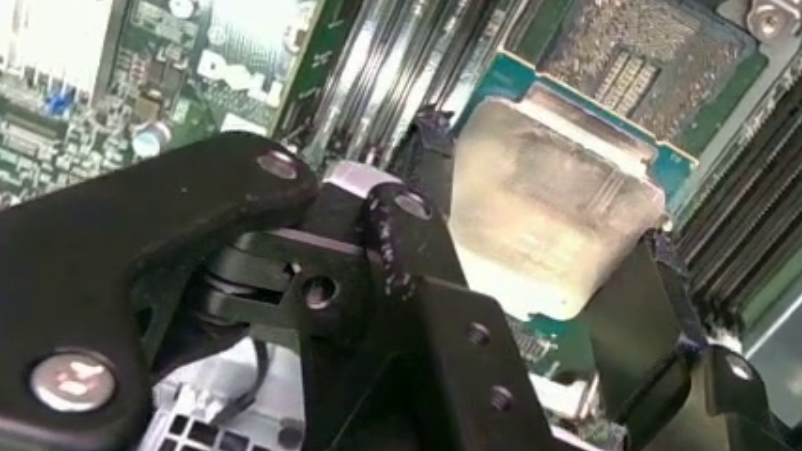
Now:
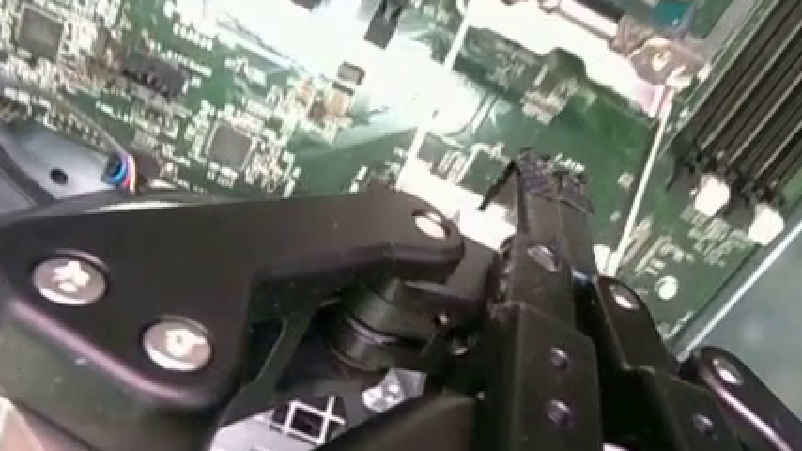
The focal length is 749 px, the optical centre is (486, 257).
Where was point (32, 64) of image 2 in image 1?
hidden
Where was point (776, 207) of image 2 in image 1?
[735, 332]
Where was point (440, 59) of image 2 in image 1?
hidden
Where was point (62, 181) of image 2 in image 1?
hidden
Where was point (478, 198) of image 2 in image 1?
hidden
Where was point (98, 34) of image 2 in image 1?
hidden
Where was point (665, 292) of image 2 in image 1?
hidden
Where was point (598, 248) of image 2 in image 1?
hidden
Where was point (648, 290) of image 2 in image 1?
hidden
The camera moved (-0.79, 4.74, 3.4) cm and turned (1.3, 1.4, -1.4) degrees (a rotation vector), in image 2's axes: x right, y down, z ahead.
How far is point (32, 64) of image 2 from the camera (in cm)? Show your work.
Same point in image 1: hidden, so can't triangulate
Estimated depth ≈ 21.2 cm
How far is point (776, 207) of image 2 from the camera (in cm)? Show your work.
Same point in image 1: (735, 332)
Lens distortion: small
Corrected for the turn = (735, 332) rotated by (-1.3, -1.4, 1.4) degrees = (713, 354)
Disparity in y = 354 − 207 = 147 px
Pixels from centre = 354 − 257 = 97 px
Depth = (focal length × move down − pixels from centre × move ahead) / disparity = (749 × 4.74 − 97 × 3.4) / 147 = (3550.26 − 329.8) / 147 = 3220.46 / 147 = 21.9 cm
